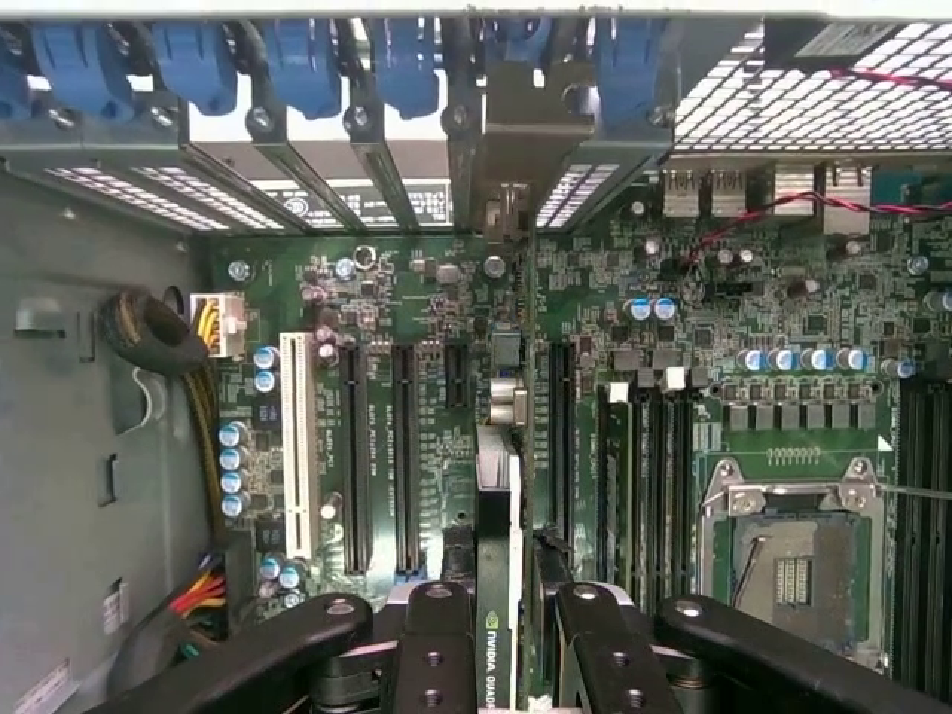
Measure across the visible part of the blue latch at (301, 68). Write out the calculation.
Actual span ≈ 1.2 cm
Edges: (271, 73), (334, 63)
Span in pixels = √((334 − 271)² + (73 − 63)²) = 64 px
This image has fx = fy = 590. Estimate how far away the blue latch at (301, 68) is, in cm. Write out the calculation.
Depth = focal length × actual span / span in pixels = 590 × 1.2 / 64 = 11.1 cm
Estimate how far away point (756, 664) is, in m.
0.086
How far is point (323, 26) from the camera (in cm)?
10.6
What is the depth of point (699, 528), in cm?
23.6
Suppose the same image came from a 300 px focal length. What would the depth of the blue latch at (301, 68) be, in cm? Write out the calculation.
Depth = focal length × actual span / span in pixels = 300 × 1.2 / 64 = 5.6 cm
